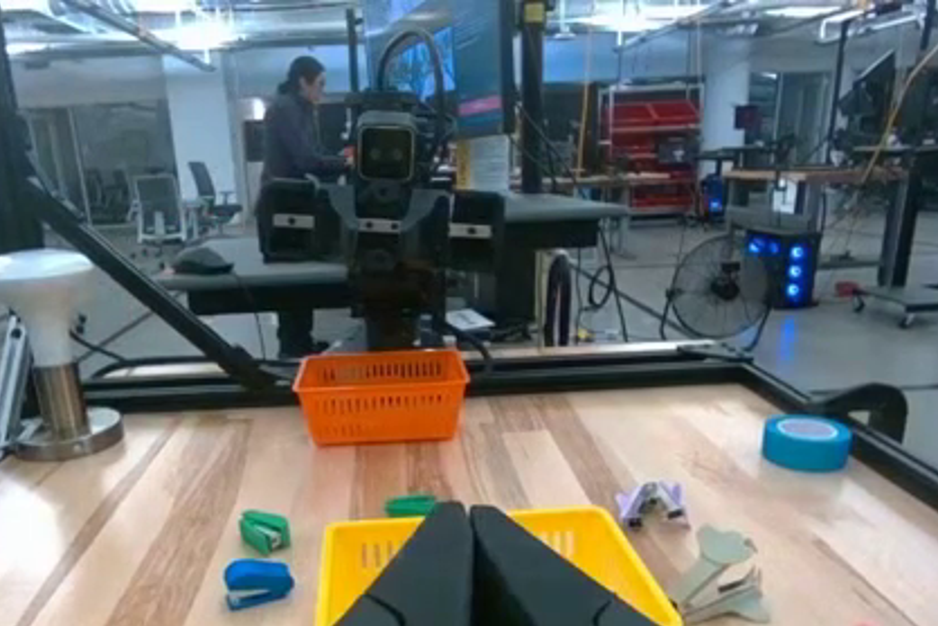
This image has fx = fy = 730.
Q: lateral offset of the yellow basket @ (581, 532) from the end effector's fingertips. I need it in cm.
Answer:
Right 9 cm.
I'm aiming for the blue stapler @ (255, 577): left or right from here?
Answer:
Left.
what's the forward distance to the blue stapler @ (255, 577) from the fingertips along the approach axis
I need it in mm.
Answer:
263 mm.
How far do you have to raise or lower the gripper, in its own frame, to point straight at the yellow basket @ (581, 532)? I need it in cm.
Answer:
Down 14 cm.
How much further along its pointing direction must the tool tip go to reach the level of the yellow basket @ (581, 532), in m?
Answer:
0.25 m.
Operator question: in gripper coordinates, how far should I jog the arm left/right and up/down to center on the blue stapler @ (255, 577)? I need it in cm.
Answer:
Left 9 cm, down 18 cm.
